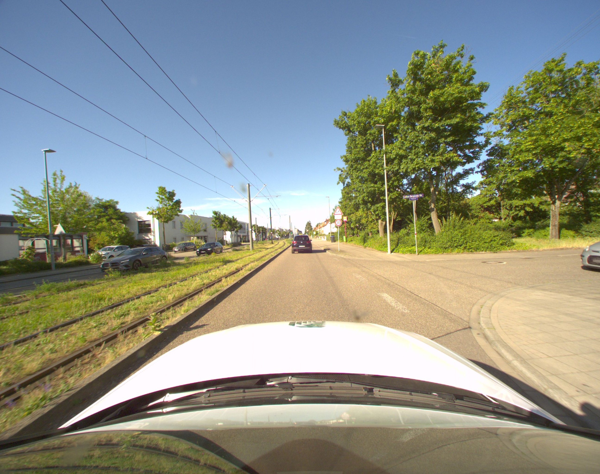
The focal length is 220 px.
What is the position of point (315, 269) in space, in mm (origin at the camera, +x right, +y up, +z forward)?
(533, -1536, 10377)

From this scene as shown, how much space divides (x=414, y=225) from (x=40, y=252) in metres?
37.2

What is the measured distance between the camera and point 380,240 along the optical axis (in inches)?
705

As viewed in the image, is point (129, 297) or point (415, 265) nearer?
point (129, 297)

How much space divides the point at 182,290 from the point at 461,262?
11859mm

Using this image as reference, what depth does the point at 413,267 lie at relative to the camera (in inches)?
385

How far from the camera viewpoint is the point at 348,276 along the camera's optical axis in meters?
8.33

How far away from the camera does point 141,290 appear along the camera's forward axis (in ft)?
22.4

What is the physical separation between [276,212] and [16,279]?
3450cm

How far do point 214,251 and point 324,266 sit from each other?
19.0 m

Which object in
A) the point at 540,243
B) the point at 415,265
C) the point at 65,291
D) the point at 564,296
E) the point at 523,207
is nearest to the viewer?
the point at 564,296

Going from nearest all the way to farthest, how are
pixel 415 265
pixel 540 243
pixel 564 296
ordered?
pixel 564 296, pixel 415 265, pixel 540 243

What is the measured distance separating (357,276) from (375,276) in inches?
26.8

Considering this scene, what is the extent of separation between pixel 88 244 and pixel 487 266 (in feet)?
147

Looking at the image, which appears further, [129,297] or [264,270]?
[264,270]

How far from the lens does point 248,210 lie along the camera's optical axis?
23786mm

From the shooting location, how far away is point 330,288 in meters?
6.49

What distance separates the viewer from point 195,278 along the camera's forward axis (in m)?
8.39

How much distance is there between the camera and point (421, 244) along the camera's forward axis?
1505 cm

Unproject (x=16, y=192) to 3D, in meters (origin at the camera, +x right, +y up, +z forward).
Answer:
(-21.39, 3.19, 16.70)

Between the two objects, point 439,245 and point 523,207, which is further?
point 523,207

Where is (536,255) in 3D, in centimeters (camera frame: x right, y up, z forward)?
(1227, -102, 1184)

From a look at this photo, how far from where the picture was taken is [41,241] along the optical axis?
24.1 metres
